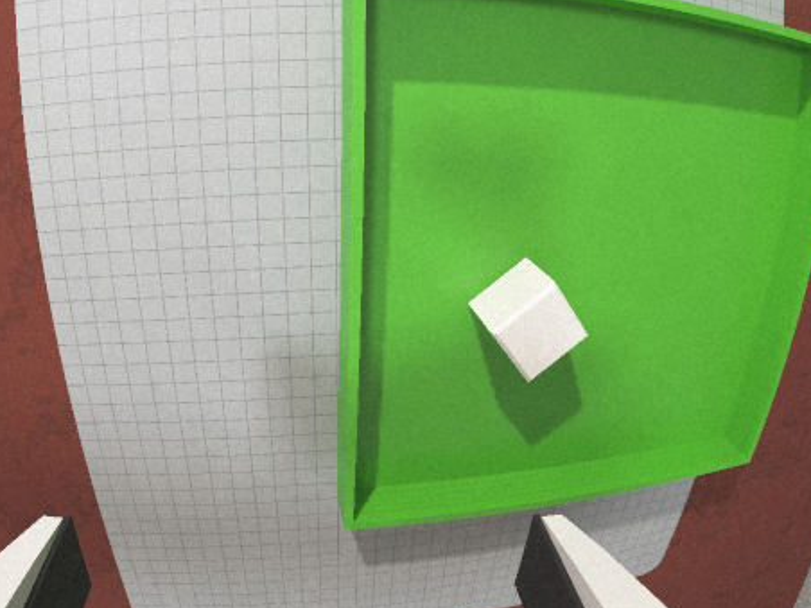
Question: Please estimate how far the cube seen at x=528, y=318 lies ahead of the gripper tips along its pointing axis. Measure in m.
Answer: 0.090

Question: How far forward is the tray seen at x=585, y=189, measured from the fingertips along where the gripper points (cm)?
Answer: 11.5

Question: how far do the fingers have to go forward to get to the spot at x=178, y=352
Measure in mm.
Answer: 112

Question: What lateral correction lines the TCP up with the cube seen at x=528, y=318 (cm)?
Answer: right 6.8

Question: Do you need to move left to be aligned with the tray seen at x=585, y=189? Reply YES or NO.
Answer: NO.

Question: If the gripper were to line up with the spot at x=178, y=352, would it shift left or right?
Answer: left

